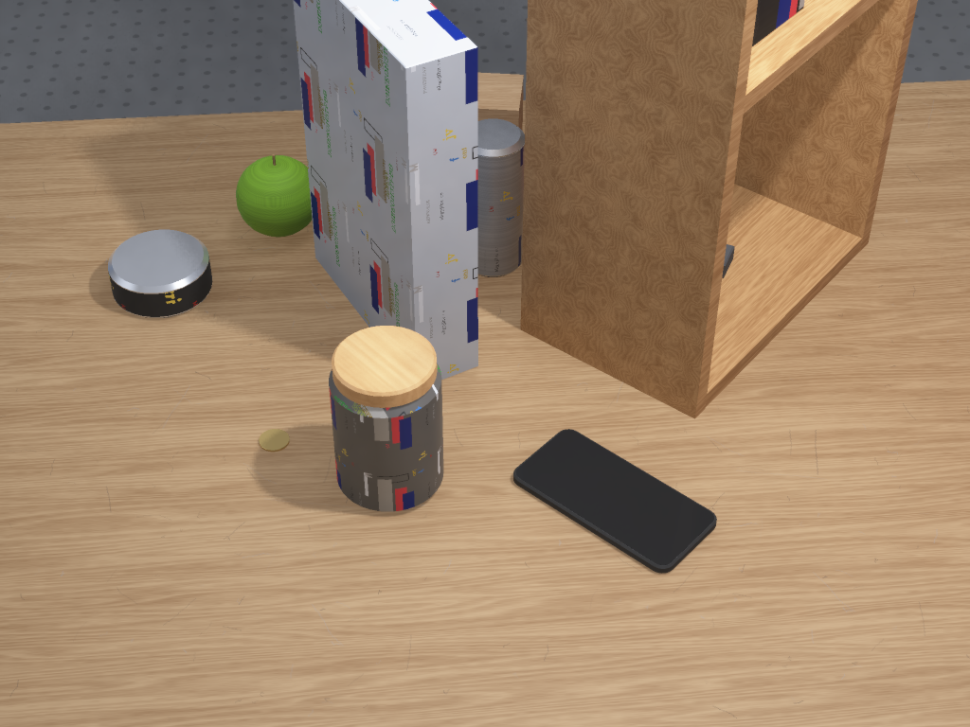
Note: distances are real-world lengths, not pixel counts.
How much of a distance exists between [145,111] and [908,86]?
1.53m

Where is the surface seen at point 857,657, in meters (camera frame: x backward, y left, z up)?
(-1.110, -0.254, -0.201)

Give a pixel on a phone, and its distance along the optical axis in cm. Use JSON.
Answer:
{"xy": [616, 500], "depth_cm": 120.6}

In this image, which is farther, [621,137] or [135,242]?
[135,242]

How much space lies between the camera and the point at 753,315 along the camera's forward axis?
4.434 ft

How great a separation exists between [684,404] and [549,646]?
256mm

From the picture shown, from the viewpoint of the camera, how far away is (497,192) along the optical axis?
52.96 inches

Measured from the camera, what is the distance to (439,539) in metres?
1.19

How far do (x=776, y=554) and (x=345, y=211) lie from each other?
43.9 cm

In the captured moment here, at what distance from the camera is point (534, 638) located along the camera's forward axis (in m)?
1.12

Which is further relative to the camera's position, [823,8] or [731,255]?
[731,255]

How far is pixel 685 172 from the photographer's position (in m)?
1.15

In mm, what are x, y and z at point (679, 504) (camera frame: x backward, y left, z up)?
(-1203, -144, -104)

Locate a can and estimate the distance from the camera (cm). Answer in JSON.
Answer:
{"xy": [160, 274], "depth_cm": 135.8}

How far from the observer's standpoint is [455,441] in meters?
1.26

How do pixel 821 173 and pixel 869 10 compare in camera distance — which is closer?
pixel 869 10

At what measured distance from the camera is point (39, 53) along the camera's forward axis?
292.0 centimetres

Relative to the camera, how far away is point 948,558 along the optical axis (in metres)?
1.18

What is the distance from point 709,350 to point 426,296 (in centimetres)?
22.1
